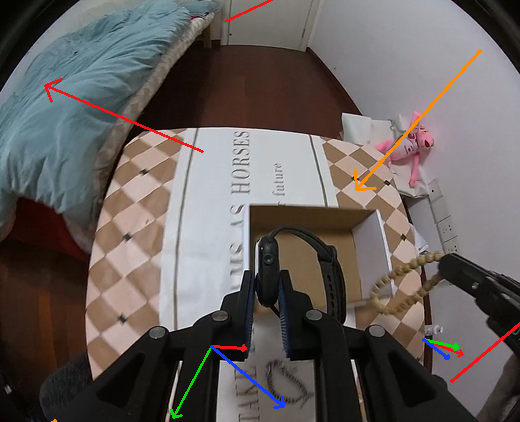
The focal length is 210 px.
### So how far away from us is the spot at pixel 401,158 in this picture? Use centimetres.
Its depth is about 74.5 cm.

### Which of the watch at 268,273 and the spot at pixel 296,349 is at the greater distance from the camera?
I think the watch at 268,273.

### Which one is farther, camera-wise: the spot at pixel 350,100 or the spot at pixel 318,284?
The spot at pixel 350,100, it's more distant.

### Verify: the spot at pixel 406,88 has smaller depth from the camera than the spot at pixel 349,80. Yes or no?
Yes

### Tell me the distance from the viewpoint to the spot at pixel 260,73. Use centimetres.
The depth is 136.7 cm.

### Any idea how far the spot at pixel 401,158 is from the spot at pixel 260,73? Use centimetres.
That's roughly 123.3 cm.

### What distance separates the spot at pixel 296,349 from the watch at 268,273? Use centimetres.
4.4 cm

